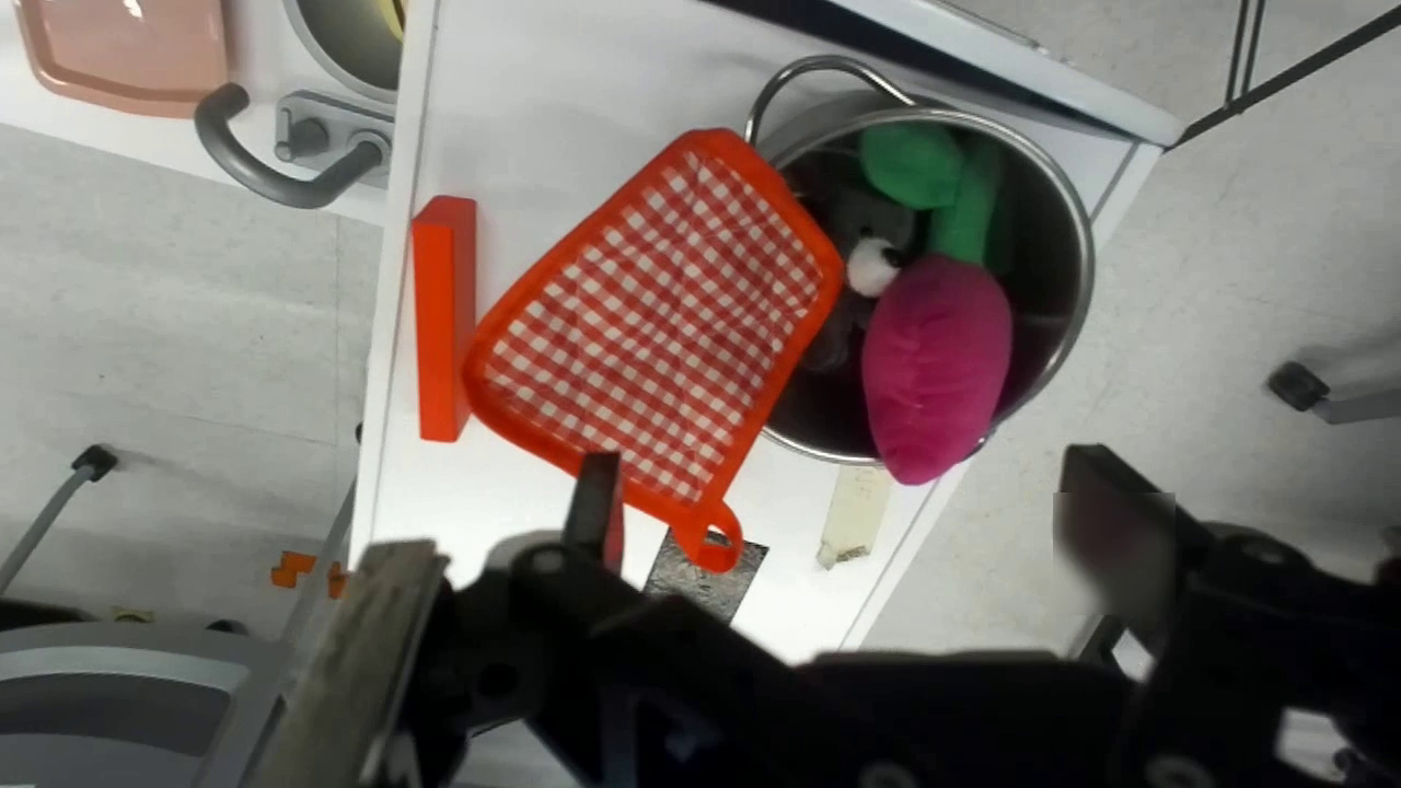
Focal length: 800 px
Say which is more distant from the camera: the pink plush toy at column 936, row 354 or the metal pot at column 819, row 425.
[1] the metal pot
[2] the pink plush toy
[1] the metal pot

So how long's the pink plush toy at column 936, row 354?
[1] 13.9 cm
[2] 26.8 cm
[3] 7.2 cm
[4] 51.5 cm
[3] 7.2 cm

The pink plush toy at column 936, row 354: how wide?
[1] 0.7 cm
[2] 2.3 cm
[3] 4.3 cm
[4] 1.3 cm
[3] 4.3 cm

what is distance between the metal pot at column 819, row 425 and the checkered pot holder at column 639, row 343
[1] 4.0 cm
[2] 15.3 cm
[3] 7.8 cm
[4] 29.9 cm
[3] 7.8 cm

